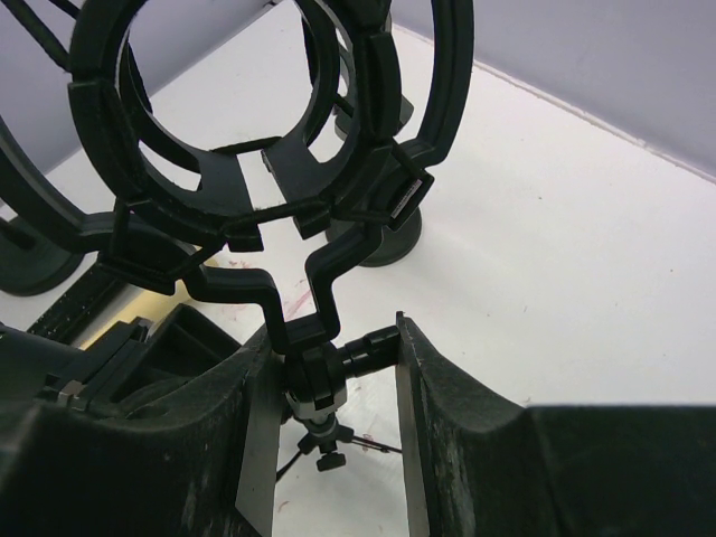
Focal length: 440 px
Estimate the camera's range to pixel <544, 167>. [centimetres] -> about 52.5 centimetres
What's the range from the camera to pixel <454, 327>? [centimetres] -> about 44.5 centimetres
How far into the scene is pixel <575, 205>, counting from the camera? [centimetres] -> about 49.9 centimetres
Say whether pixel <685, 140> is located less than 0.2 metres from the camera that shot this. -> no
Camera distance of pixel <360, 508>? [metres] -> about 0.379 metres
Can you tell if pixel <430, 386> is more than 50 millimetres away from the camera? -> yes
